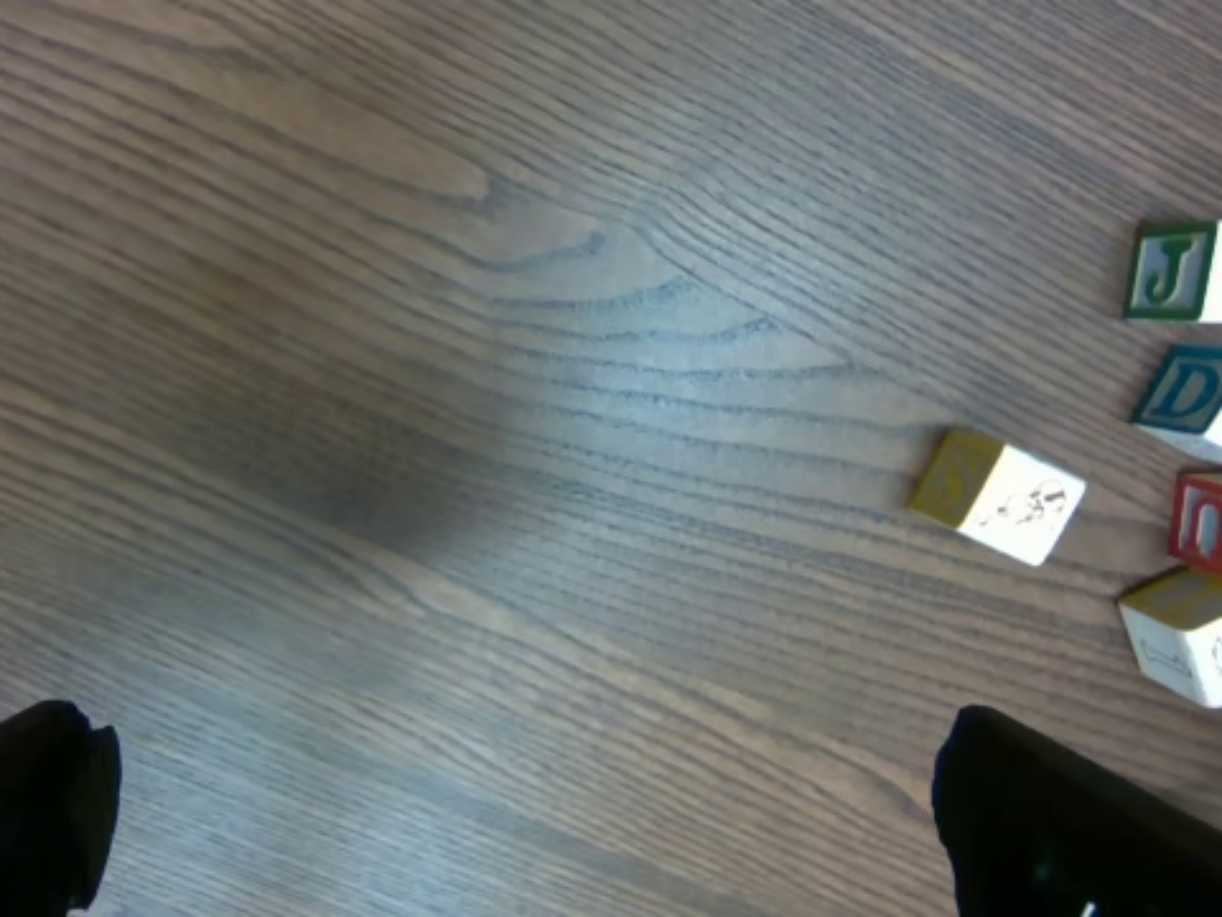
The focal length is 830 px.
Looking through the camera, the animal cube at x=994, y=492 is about 25.0 cm away.
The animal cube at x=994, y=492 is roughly 2.9 cm across.
